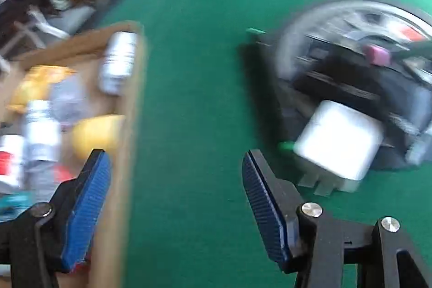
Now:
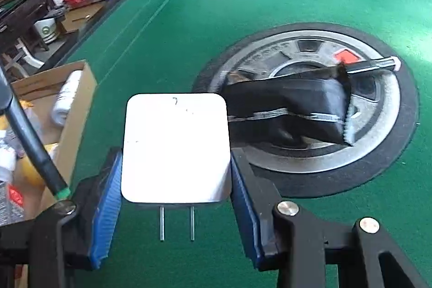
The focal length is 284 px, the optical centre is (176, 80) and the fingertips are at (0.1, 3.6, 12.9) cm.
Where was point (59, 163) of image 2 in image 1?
[121, 136]
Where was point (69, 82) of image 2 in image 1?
[112, 46]
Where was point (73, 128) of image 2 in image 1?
[134, 96]
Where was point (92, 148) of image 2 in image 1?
[156, 118]
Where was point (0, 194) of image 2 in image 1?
[45, 177]
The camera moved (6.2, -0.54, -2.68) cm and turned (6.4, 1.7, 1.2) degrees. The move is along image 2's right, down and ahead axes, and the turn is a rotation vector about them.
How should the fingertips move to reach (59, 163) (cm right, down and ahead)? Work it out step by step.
Same point in image 1: (121, 136)
Lens distortion: too large to triangulate
Depth by eye ~ 24.8 cm
Right of the camera ~ -11.2 cm
Down from the camera ~ 7.9 cm
Offset = (right, down, depth) - fingertips = (-11.2, 7.9, 24.8) - (0.1, 3.6, 12.9) = (-11.3, 4.3, 11.9) cm
Would the fingertips close on that exact spot? no
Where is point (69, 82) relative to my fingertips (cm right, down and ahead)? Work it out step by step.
Same point in image 1: (112, 46)
Lens distortion: too large to triangulate
Depth by eye ~ 34.6 cm
Right of the camera ~ -13.7 cm
Down from the camera ~ 0.2 cm
Offset = (right, down, depth) - fingertips = (-13.7, 0.2, 34.6) - (0.1, 3.6, 12.9) = (-13.8, -3.4, 21.7) cm
Would the fingertips close on that exact spot? no
